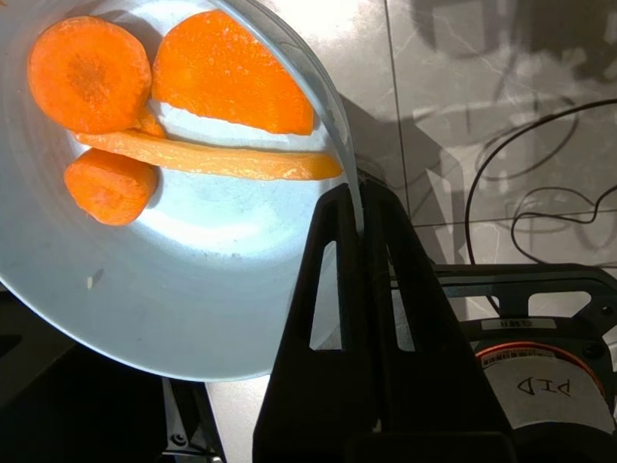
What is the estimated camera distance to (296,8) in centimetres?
71.3

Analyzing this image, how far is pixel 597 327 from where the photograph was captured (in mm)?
307

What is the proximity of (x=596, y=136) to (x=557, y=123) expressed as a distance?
0.210 feet

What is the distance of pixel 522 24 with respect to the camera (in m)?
0.667

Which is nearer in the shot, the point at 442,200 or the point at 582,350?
the point at 582,350

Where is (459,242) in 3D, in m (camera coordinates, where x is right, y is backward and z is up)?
(0.262, -0.843, -0.018)

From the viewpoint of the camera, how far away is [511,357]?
0.294 m

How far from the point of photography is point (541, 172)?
2.501 feet

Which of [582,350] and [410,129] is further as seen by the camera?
[410,129]

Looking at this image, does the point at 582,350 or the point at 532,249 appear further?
the point at 532,249

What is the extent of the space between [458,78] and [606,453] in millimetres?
591

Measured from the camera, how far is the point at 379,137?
778 mm

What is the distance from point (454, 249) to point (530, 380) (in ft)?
1.941

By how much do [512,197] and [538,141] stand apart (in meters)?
0.099

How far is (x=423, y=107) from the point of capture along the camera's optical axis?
0.745 meters

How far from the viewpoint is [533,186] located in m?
0.775

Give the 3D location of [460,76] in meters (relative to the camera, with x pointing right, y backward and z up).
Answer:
(0.227, -0.714, 0.233)

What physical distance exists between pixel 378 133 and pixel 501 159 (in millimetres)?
199

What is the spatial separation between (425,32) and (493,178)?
10.04 inches

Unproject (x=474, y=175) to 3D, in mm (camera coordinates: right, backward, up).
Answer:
(269, -783, 91)

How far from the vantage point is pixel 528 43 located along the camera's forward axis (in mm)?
676
